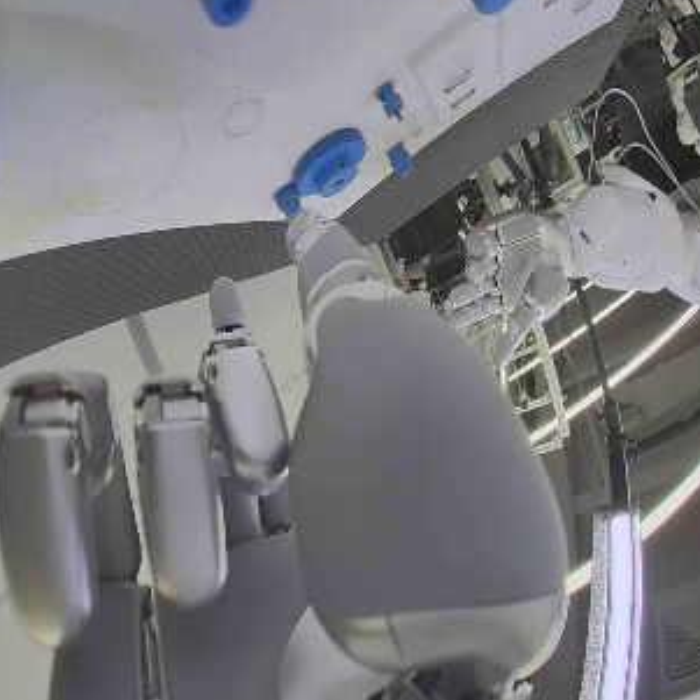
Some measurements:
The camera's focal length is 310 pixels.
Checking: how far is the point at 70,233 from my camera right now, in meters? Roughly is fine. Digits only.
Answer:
0.12
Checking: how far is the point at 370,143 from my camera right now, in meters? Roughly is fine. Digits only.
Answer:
0.26
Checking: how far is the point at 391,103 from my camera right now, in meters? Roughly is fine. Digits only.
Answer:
0.18
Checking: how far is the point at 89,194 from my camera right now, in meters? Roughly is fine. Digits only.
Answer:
0.11
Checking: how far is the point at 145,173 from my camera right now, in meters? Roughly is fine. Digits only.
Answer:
0.13
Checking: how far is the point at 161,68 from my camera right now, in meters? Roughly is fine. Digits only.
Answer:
0.08
